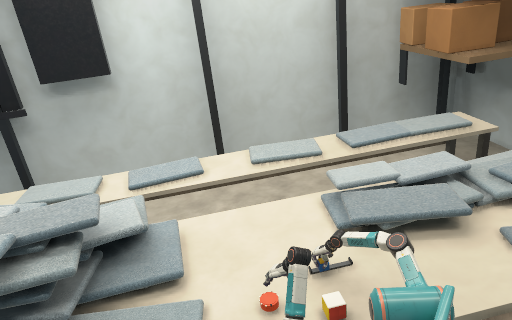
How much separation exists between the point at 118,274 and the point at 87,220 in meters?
0.391

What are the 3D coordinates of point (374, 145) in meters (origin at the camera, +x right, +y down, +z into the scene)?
(1.086, -0.133, 3.495)

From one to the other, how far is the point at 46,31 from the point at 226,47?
6.811 feet

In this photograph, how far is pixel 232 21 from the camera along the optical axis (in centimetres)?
483.6

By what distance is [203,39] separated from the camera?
4.612m

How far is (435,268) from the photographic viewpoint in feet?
6.527

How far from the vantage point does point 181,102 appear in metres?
5.098

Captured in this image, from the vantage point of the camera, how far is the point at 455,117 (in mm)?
3772

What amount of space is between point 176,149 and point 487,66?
4.373m

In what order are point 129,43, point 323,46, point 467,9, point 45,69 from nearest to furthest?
1. point 467,9
2. point 45,69
3. point 129,43
4. point 323,46

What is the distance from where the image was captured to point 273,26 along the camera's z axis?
4.958m

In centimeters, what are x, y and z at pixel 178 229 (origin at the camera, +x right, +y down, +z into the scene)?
(-49.8, 44.6, 244.9)

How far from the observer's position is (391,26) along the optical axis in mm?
5267

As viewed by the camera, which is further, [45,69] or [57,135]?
[57,135]

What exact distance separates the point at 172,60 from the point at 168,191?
2326 millimetres

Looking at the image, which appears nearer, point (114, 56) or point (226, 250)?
point (226, 250)

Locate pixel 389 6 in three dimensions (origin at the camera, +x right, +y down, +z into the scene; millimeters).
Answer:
(1805, -2076, 5156)

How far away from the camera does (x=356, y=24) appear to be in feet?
16.932

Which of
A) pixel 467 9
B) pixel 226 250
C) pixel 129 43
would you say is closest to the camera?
pixel 226 250

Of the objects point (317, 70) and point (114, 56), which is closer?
point (114, 56)

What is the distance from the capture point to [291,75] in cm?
525.3

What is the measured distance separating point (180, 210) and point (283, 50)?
2.488 meters

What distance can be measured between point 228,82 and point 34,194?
9.051ft
